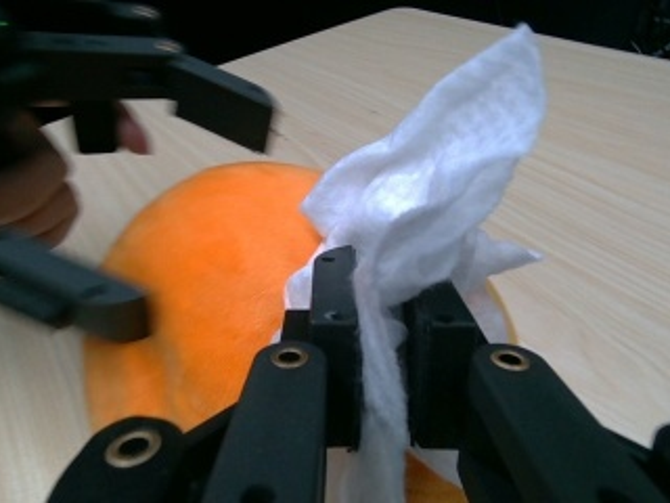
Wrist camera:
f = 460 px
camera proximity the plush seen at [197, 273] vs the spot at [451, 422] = the spot at [451, 422]
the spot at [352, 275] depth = 3.4 in
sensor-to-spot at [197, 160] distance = 14.2 in
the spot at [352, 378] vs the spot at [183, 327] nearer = the spot at [352, 378]
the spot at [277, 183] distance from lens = 5.3 in
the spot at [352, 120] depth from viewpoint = 15.3 in
